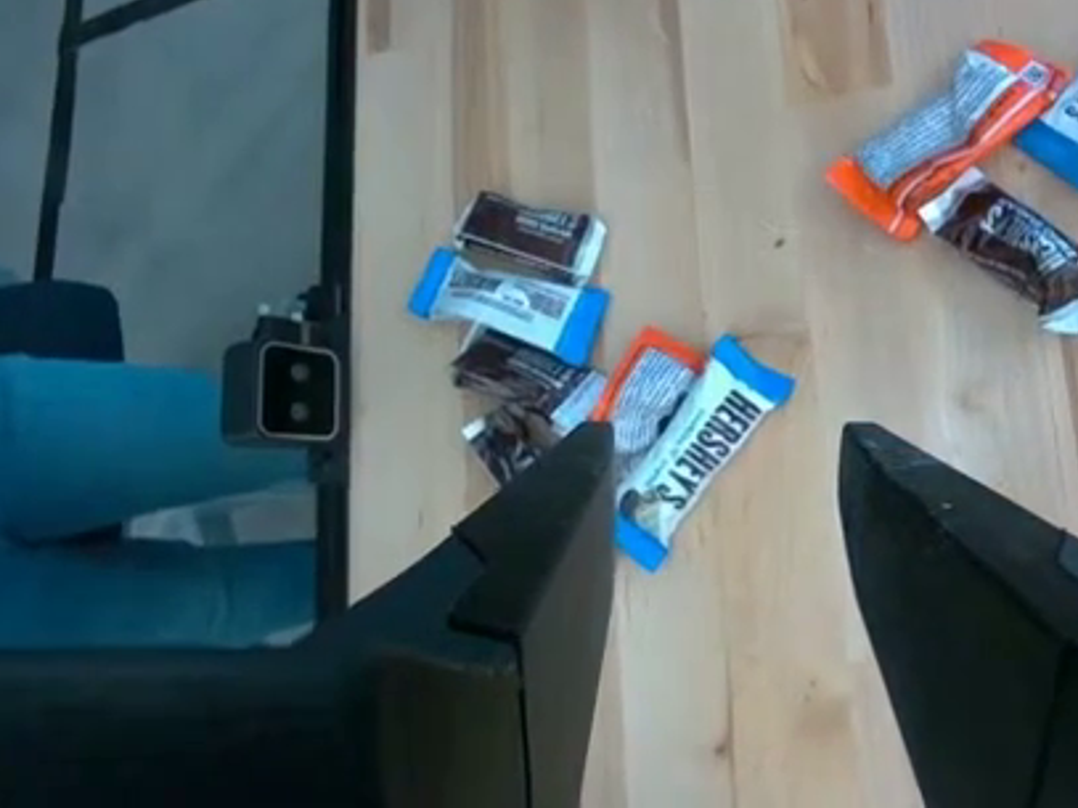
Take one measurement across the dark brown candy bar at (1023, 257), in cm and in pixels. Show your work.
Real size ≈ 2.4 cm
Edge pixels: (1005, 284), (1048, 223)
Size in pixels = √((1048 - 1005)² + (284 - 223)²) = 75 px
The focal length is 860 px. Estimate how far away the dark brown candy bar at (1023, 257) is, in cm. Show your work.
Distance from the camera = focal length · real size / size in pixels = 860 · 2.4 / 75 = 27.5 cm
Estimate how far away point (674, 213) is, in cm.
36.6
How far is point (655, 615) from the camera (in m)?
0.338
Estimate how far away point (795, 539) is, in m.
0.321
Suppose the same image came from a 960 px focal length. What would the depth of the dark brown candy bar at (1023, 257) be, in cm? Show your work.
Distance from the camera = focal length · real size / size in pixels = 960 · 2.4 / 75 = 30.7 cm
